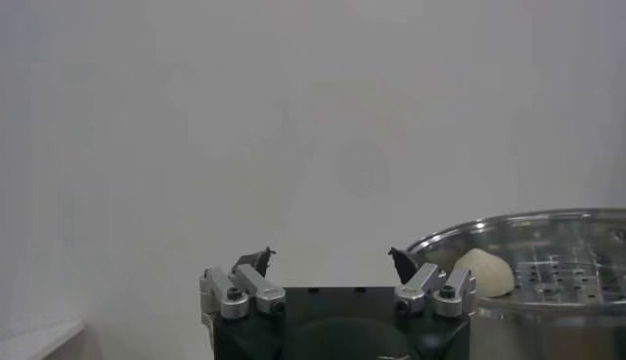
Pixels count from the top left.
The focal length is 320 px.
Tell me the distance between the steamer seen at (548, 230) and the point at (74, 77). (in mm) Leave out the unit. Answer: 855
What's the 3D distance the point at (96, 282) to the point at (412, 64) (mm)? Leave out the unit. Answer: 804
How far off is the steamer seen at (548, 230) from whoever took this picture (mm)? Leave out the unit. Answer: 442
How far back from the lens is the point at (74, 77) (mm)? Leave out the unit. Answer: 620
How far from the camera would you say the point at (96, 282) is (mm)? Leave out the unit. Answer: 668
